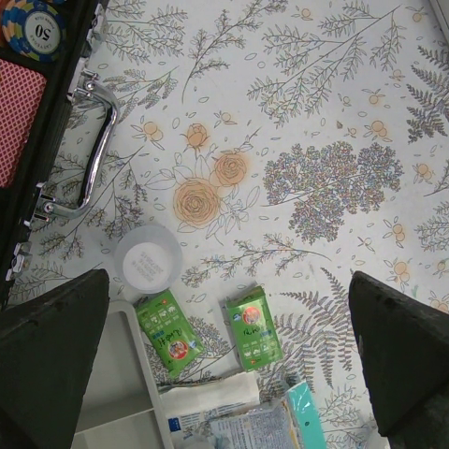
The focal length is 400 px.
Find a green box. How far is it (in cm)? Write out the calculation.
Location: (254, 336)
Edge pixels: (244, 297), (264, 365)
Size in pixels = sqrt((264 - 244)**2 + (365 - 297)**2) = 71 px
Actual size ~ 6.0 cm
Distance = focal length * actual size / size in pixels = 400 * 6.0 / 71 = 33.8 cm
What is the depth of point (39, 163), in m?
0.283
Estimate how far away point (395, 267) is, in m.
0.373
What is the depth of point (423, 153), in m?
0.373
